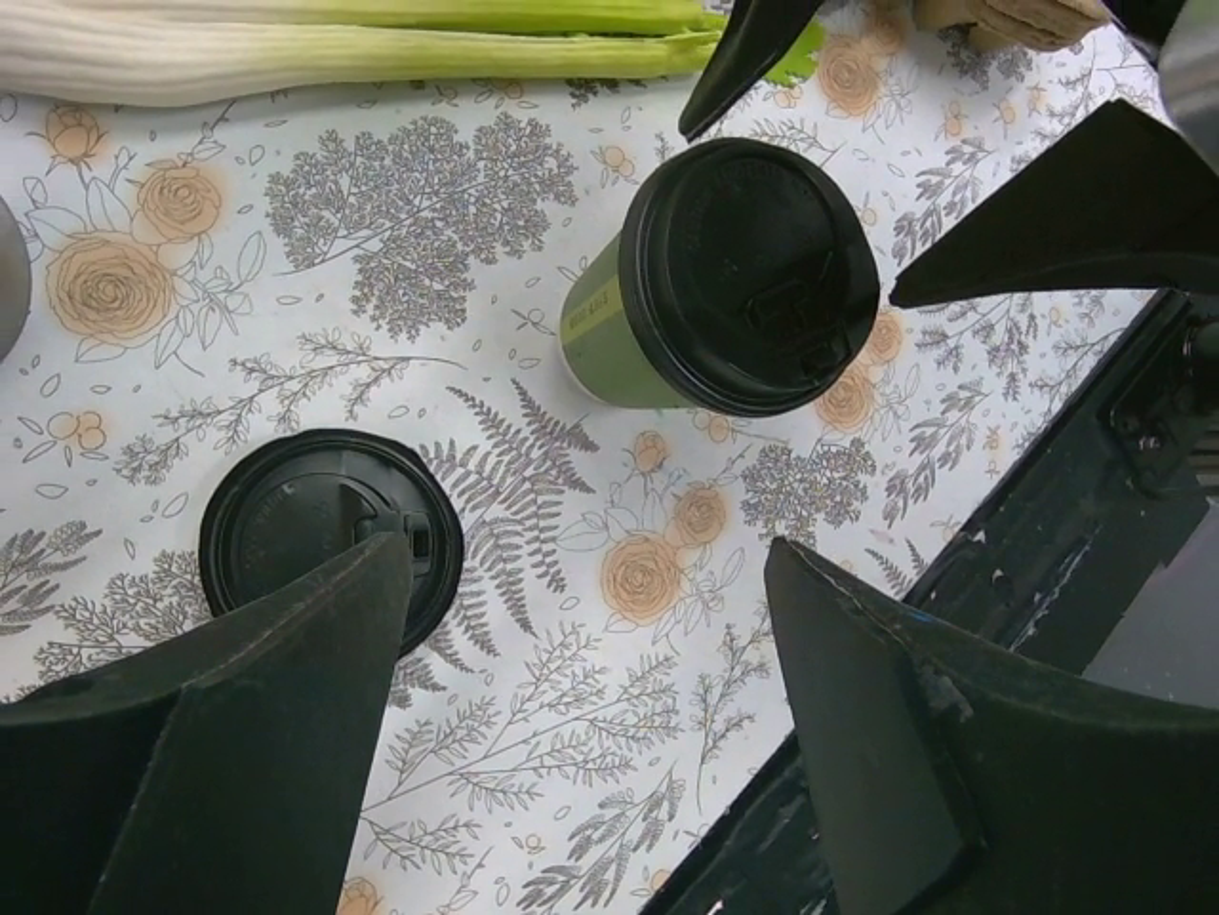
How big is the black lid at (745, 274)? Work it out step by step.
Physical size ≈ 8.5 cm
Edges: (684, 152), (808, 401)
Size in the image = √((808 - 684)² + (401 - 152)²) = 278 px
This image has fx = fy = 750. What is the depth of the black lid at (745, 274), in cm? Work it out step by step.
Depth = focal length · physical size / size in the image = 750 · 8.5 / 278 = 22.9 cm
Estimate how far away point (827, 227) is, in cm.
23.7
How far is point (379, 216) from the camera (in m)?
0.302
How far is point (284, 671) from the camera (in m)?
0.091
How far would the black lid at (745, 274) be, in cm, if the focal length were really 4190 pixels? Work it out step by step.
Depth = focal length · physical size / size in the image = 4190 · 8.5 / 278 = 128.1 cm
